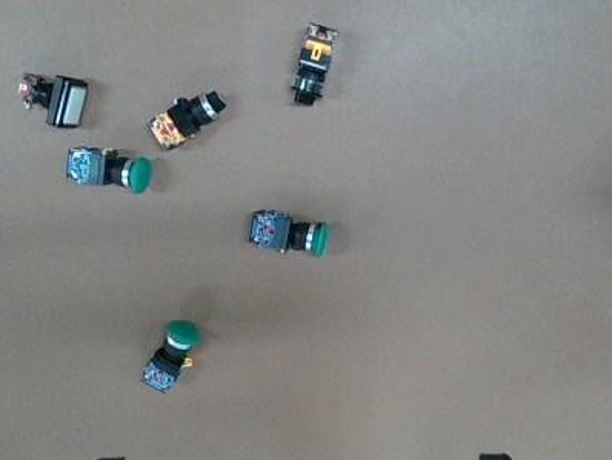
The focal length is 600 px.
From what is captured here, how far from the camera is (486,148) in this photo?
2.023 feet

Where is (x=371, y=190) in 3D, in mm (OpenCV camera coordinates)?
(70, -43, 636)

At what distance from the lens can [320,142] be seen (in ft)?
2.068

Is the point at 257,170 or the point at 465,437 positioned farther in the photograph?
the point at 465,437

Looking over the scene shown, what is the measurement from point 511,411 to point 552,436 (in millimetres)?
60

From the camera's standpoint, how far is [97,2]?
622 millimetres

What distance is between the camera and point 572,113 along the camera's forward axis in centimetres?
60.2

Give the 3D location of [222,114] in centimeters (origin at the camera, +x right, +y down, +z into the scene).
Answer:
(-8.7, -12.0, 63.3)

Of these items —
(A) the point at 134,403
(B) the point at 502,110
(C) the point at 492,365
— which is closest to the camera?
(B) the point at 502,110

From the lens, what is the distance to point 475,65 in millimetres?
601

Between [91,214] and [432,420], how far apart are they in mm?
453

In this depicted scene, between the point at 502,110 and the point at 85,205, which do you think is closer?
the point at 502,110

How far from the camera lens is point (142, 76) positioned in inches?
24.91

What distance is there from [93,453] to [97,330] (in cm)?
16.2

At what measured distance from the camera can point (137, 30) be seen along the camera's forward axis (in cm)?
62.3

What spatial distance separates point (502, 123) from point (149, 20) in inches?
14.81

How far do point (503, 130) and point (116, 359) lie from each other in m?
0.505

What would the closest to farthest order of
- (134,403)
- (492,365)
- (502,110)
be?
(502,110) < (492,365) < (134,403)

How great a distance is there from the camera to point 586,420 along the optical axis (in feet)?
2.194

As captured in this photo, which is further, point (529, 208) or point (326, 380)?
point (326, 380)

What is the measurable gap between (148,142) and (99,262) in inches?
5.82

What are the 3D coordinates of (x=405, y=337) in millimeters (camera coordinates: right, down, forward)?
(113, 122, 667)

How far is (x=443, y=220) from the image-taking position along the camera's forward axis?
63.6cm
